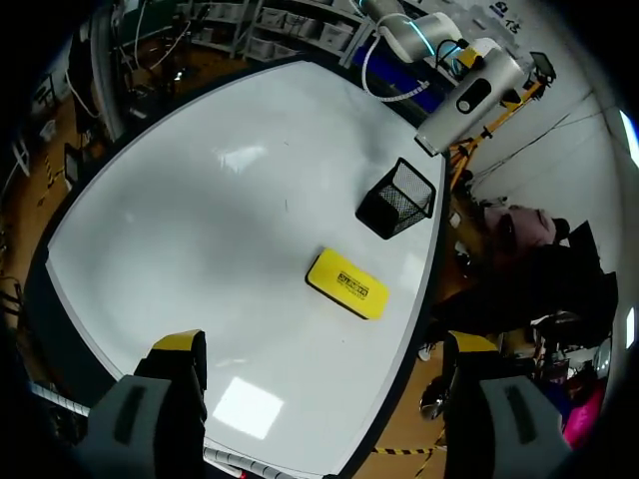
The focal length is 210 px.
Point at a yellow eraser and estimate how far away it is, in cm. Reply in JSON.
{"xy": [331, 274], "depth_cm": 26.2}
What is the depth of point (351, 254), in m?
0.306
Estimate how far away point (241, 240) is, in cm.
25.2
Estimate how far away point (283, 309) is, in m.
0.242
